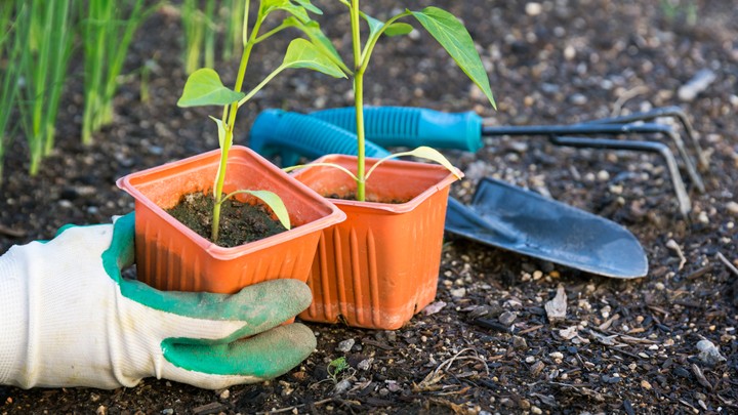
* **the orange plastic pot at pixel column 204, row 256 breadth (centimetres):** 7.4
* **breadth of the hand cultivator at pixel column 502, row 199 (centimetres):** 7.7
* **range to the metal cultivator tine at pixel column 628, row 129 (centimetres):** 88.8
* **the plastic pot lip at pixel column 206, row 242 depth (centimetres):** 65.5
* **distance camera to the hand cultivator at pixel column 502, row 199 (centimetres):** 89.1
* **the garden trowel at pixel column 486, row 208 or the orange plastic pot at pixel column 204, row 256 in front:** orange plastic pot
